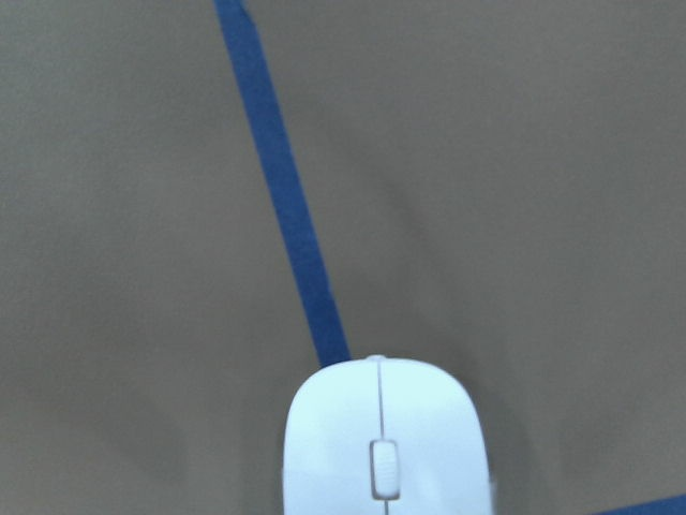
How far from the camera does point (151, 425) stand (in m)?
0.167

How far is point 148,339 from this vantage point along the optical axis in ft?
0.538

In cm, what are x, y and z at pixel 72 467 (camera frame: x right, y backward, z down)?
(-9.4, -17.2, 7.2)

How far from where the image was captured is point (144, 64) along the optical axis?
0.151 m

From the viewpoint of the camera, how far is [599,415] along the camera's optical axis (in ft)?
0.515

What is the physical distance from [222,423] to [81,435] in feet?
0.166

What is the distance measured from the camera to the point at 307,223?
0.155 meters

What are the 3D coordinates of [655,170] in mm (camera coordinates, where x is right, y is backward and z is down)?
(92, -146, -26)

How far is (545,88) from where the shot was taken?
0.146 m

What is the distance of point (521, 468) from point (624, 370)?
4.5cm

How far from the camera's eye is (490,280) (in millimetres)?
153

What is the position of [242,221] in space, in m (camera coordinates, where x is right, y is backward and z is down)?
(-0.031, -0.156, -0.012)

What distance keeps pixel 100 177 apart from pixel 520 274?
0.134 metres

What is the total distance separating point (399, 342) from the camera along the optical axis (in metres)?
0.158

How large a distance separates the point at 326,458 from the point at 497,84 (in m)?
0.118

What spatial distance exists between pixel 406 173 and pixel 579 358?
79 millimetres

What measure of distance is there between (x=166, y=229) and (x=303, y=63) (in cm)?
6.7

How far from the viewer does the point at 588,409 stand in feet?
0.515
